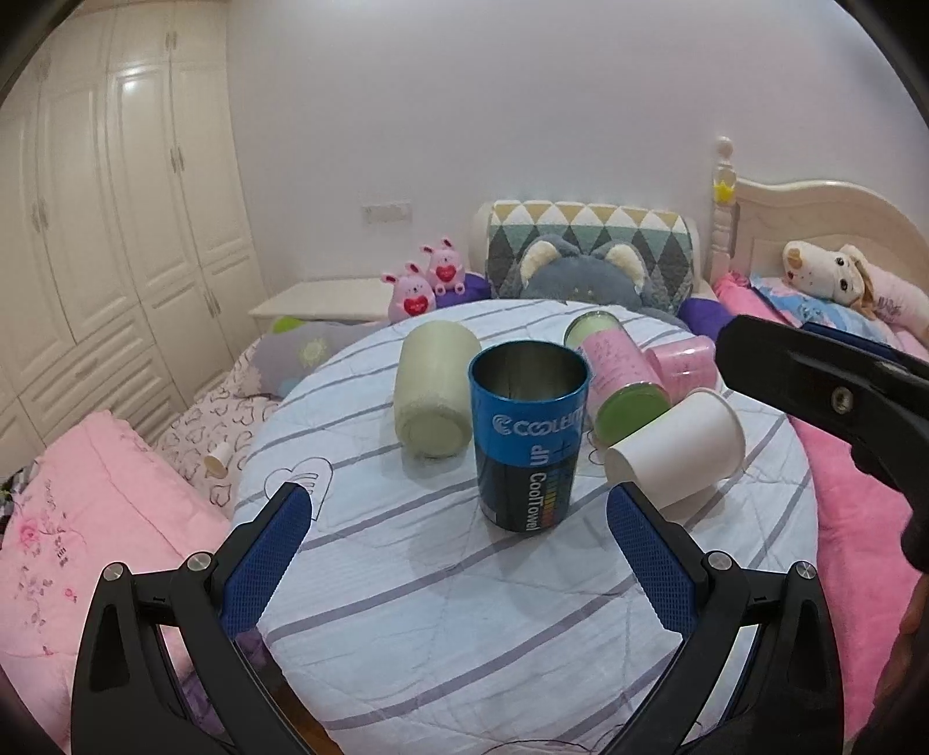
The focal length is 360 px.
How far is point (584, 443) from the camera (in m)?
0.284
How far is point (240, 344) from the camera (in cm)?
178.9
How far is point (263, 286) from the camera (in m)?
1.873
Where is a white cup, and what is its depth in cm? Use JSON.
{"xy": [695, 446], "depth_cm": 18.8}
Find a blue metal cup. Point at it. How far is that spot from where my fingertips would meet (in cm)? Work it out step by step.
Where the fingertips would meet: at (455, 474), depth ~ 13.1 cm
Blue metal cup: at (527, 386), depth ~ 23.1 cm
Ahead = object depth - fingertip depth = 23.1 - 13.1 = 10.0 cm
Right of the fingertips ~ 4.7 cm
Down from the fingertips ~ -3.1 cm
Total distance = sqrt(ahead**2 + right**2 + down**2) = sqrt(10.0**2 + 4.7**2 + (-3.1)**2) = 11.5 cm
